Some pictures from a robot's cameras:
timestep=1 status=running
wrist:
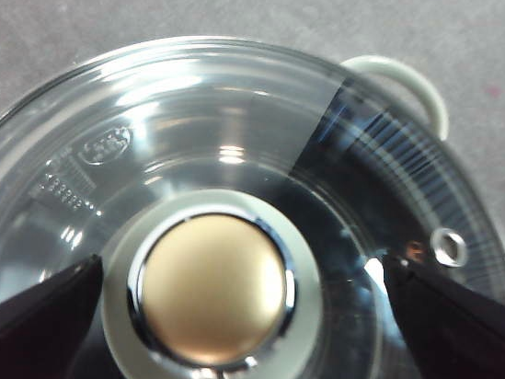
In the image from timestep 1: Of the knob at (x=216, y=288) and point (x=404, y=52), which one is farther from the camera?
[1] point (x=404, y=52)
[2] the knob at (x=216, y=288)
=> 1
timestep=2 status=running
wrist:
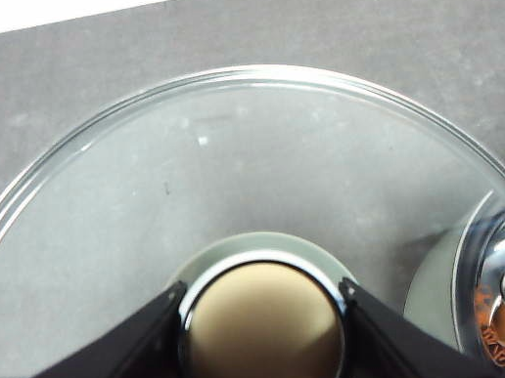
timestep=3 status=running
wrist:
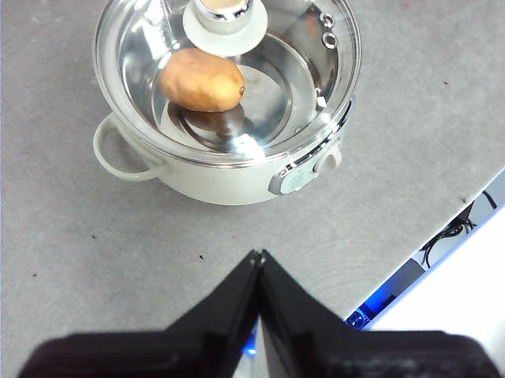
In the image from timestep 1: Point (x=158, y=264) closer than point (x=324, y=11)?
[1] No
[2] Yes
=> 2
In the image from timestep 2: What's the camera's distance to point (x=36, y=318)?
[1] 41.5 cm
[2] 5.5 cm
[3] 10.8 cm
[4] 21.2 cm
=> 1
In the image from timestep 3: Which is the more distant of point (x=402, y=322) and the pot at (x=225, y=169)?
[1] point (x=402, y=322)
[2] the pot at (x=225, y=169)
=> 1
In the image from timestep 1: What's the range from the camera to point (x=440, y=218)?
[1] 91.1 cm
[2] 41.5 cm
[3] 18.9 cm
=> 3
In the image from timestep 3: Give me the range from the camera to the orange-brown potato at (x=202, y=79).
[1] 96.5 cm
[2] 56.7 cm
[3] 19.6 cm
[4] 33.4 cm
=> 4
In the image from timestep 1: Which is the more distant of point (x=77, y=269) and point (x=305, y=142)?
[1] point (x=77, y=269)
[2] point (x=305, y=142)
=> 2
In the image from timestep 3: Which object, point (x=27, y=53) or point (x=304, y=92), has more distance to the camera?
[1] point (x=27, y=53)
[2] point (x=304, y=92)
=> 1
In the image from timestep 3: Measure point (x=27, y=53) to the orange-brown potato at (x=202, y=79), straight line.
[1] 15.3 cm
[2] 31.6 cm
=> 2
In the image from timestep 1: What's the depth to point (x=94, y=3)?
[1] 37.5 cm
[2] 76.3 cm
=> 1
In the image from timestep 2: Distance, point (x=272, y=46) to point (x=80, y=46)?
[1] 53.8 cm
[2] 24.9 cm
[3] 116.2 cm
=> 2
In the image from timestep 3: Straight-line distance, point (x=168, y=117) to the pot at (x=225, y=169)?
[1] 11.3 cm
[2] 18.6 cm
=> 1
